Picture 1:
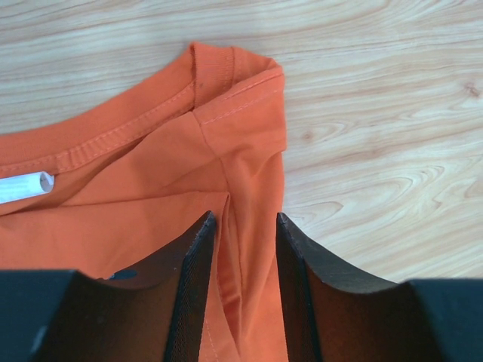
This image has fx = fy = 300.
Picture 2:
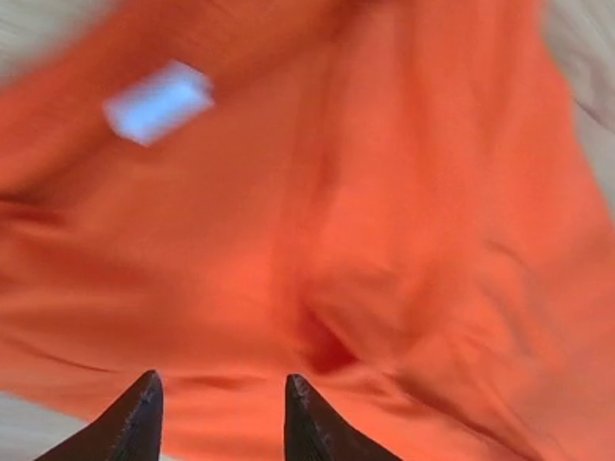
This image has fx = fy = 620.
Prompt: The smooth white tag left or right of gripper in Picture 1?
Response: left

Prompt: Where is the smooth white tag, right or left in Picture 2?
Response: left

